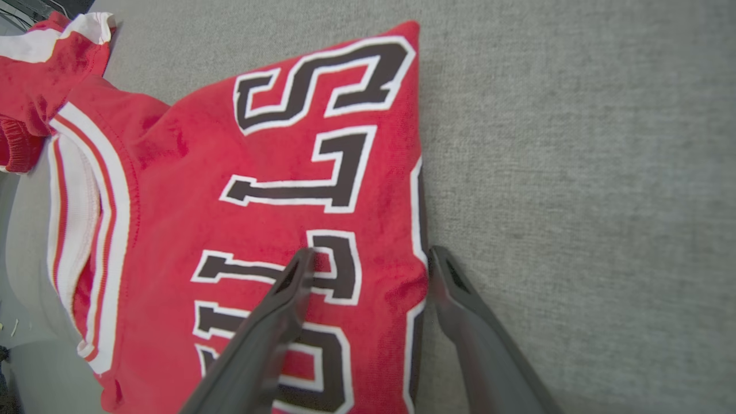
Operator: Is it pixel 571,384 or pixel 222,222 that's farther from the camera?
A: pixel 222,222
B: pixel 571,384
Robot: A
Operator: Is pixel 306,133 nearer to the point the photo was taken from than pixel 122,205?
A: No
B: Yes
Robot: B
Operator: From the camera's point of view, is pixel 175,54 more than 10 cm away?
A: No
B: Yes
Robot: B
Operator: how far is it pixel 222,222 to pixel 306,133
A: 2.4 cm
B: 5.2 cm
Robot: B
